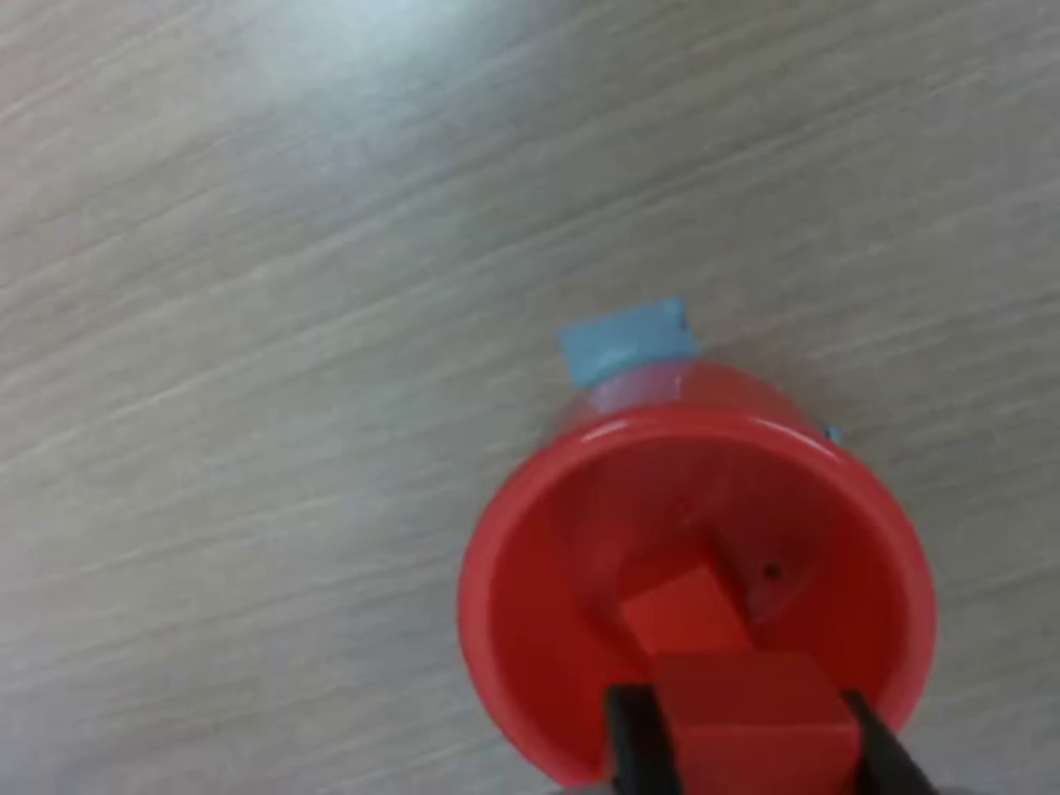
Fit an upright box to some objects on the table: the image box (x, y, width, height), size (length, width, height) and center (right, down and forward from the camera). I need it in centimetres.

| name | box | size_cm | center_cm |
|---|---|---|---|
| red cup | [459, 359, 477, 426] | [9.0, 8.3, 7.9] | [3.6, 3.3, 23.8] |

